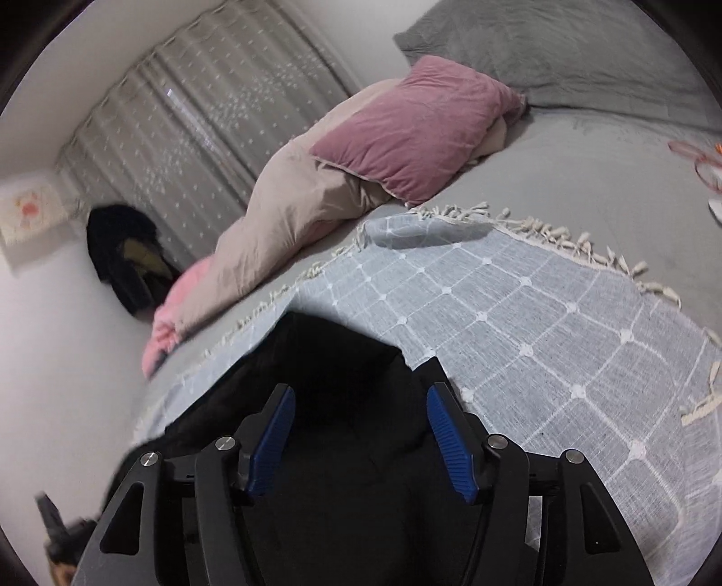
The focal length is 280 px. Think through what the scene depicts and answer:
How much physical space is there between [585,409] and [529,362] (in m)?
0.073

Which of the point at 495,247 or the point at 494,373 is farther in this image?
the point at 495,247

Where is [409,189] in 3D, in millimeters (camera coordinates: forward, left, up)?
(612, -112, 303)

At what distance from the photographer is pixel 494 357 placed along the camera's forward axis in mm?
247

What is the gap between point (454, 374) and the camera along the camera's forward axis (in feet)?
0.854

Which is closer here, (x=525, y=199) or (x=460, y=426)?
(x=460, y=426)

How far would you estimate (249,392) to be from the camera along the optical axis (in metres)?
0.197

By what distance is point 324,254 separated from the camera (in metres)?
0.695

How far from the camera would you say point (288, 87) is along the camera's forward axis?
1.659 meters

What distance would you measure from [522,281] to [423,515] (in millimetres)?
268

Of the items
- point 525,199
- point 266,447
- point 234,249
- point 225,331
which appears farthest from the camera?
point 234,249

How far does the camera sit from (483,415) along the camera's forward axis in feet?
0.696

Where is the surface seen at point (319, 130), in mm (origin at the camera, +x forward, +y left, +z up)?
(772, 143, 616)

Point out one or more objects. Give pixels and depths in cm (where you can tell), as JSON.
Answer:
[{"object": "black garment", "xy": [343, 356]}, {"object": "blanket", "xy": [519, 316], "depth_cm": 26.1}, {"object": "red cord", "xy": [695, 158]}]

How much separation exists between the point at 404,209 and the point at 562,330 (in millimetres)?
510

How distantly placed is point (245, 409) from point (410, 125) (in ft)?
2.386

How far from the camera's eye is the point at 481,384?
23.5 centimetres

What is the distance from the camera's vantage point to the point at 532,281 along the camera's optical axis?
0.281 m
